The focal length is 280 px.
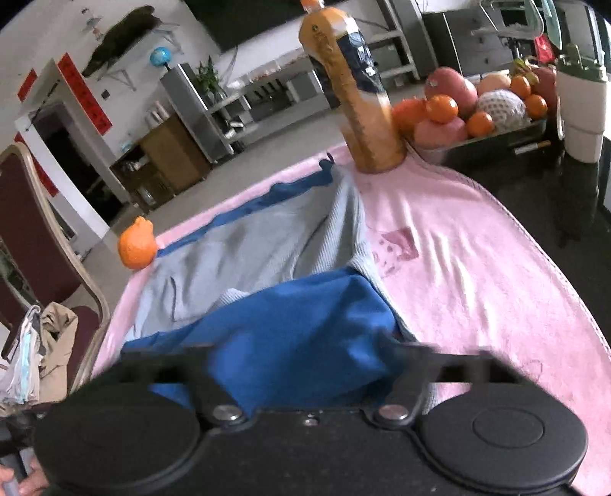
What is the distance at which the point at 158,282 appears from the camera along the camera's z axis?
1.493 feet

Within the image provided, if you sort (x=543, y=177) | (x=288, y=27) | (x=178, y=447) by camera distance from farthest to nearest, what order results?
1. (x=288, y=27)
2. (x=543, y=177)
3. (x=178, y=447)

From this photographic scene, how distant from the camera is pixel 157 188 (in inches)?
86.52

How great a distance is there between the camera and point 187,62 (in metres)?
1.75

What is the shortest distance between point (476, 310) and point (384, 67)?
218.6 cm

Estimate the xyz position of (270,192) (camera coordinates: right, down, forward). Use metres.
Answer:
(-0.072, -0.128, 0.493)

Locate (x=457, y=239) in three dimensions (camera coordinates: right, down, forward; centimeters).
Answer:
(15.4, -2.6, 27.1)

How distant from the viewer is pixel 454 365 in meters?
0.08

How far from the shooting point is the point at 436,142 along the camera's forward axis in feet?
1.10

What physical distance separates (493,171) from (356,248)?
228 mm

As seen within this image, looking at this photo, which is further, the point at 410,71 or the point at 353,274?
the point at 410,71

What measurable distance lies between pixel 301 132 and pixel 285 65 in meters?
0.57

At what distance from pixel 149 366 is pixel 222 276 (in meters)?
0.33

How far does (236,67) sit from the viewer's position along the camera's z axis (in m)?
1.83

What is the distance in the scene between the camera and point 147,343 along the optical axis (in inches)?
12.51

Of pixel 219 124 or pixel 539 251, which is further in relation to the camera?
pixel 219 124

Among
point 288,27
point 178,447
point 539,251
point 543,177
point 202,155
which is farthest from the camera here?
point 202,155

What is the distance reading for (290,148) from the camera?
180.3 cm

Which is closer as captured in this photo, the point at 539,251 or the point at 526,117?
the point at 539,251

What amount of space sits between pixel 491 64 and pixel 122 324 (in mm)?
2518

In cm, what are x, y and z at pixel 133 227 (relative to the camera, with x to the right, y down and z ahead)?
(-39.9, -8.3, 54.7)

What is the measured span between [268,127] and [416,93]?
3.912 feet

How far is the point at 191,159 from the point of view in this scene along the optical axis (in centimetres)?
206.1
